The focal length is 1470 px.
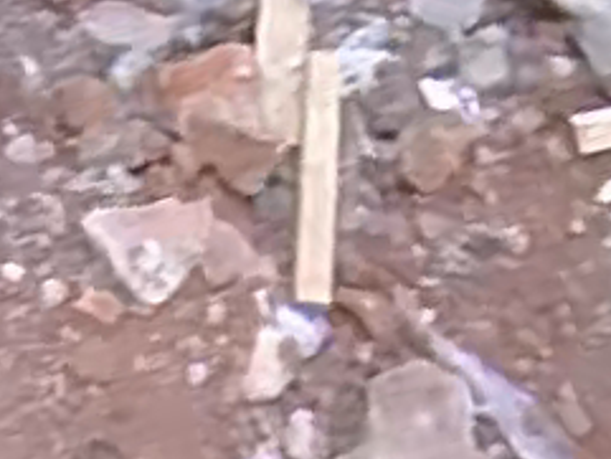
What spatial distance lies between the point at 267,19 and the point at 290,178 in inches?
7.47

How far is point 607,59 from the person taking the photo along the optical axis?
1522 mm

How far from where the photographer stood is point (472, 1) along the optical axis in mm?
1585

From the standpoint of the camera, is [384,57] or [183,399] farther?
[384,57]

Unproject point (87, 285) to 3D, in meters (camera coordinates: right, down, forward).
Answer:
(-0.205, 0.053, 1.385)

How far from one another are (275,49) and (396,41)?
0.137m

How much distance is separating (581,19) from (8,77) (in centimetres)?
58.9

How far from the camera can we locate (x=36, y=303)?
1367 millimetres

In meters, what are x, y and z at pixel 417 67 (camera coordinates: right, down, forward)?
(0.119, -0.173, 1.577)

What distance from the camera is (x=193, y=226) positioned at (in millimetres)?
1412

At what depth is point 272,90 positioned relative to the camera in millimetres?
1541

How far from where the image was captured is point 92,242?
4.574 feet

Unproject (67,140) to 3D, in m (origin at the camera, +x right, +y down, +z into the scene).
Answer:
(-0.239, -0.088, 1.468)

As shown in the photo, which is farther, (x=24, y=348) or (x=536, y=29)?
(x=536, y=29)

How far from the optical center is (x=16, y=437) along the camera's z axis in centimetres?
130.9

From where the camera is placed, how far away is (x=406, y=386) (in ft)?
4.554

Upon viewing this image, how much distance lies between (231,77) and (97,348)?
302 millimetres

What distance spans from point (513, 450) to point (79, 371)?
400mm

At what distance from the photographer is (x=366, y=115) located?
1.556 meters

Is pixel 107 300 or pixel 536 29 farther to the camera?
pixel 536 29

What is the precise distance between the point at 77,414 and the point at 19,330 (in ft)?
0.311
